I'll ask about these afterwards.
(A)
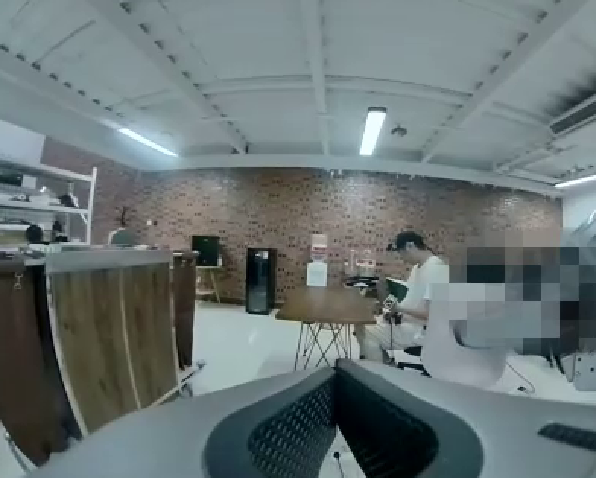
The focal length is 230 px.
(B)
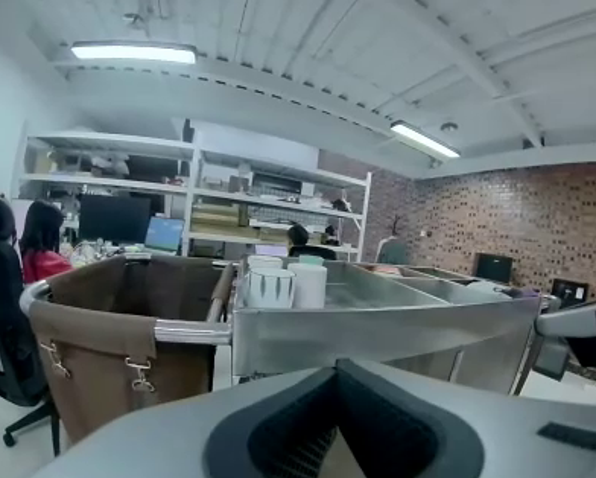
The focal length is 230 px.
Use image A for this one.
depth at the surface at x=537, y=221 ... 308 cm
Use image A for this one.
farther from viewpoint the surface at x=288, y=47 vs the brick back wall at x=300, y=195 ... the brick back wall at x=300, y=195
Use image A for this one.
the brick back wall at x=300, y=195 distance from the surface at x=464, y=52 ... 298 cm
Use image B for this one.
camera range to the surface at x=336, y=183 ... 286 cm
